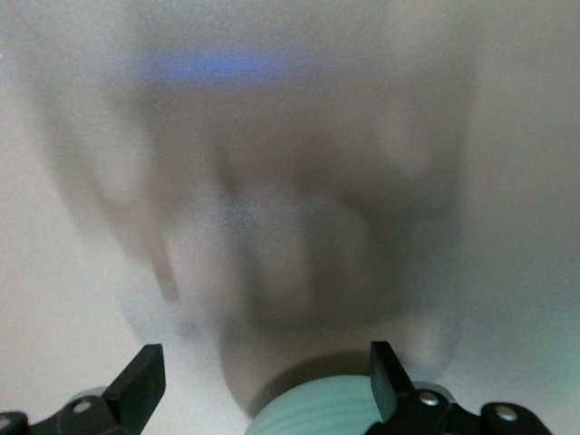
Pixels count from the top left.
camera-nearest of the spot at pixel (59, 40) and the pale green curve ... the spot at pixel (59, 40)
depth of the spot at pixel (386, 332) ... 0.18m
